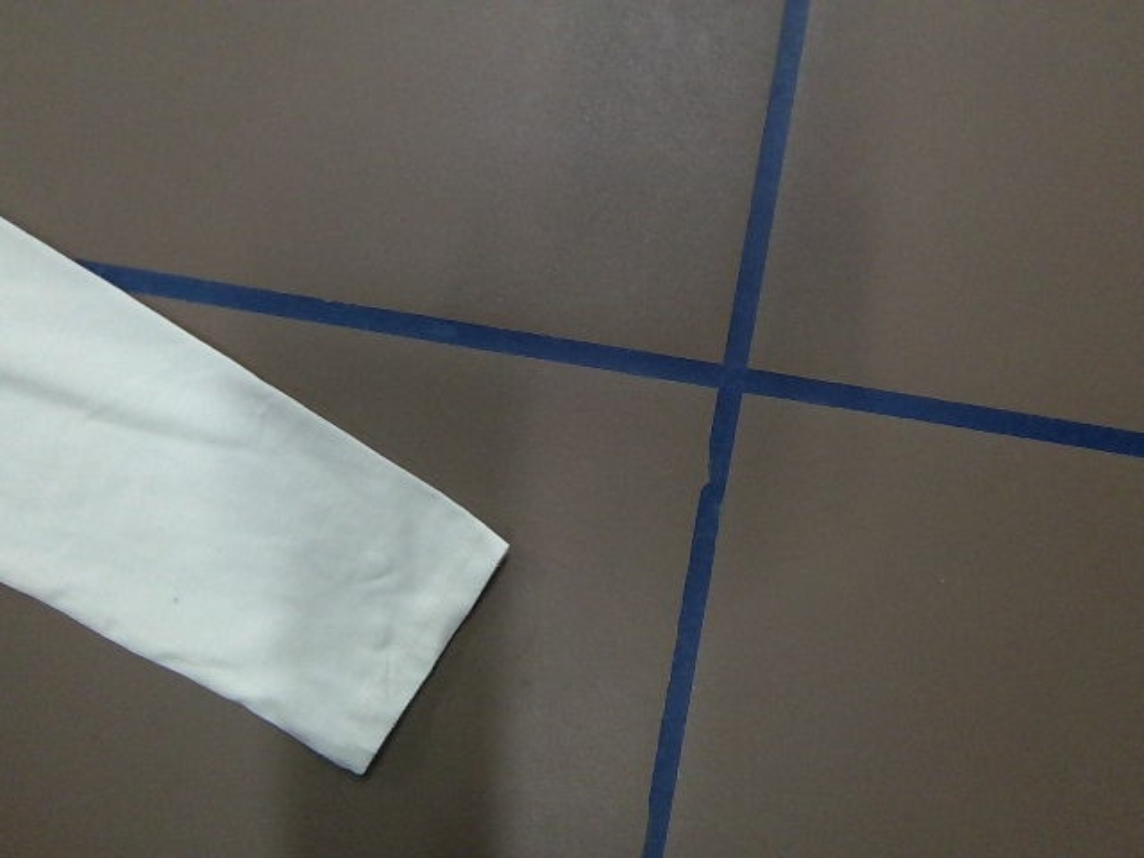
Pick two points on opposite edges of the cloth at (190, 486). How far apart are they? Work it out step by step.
Real size ~ 12.6 cm
Endpoints: (100, 631), (257, 379)
Apparent size = sqrt((257 - 100)**2 + (631 - 379)**2) = 297 px
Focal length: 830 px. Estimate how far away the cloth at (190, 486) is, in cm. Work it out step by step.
Depth = focal length * real size / apparent size = 830 * 12.6 / 297 = 35.2 cm
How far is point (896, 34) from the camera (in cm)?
33.2
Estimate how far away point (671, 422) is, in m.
0.340
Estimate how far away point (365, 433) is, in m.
0.345
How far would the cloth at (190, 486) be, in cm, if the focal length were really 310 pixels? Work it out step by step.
Depth = focal length * real size / apparent size = 310 * 12.6 / 297 = 13.2 cm
